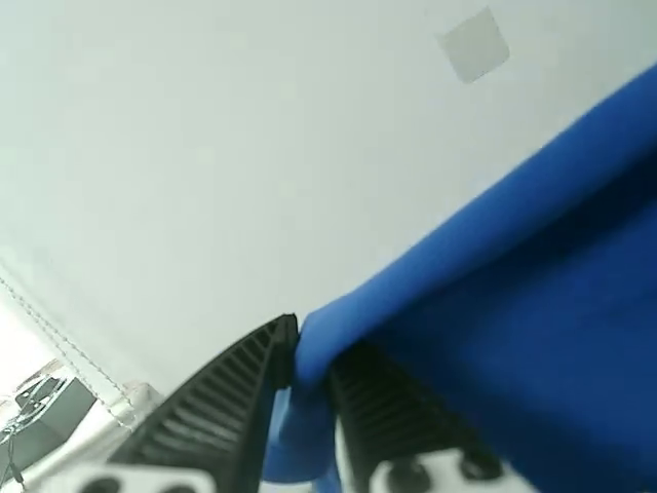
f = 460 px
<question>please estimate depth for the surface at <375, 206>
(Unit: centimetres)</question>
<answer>58.4 cm.</answer>
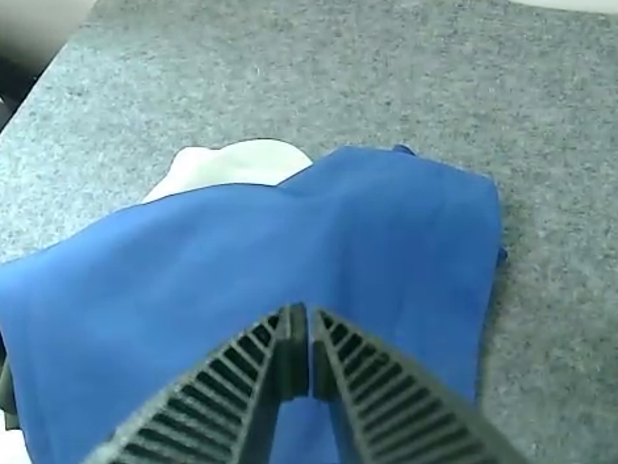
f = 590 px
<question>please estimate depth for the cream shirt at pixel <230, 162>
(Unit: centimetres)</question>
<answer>39.4 cm.</answer>
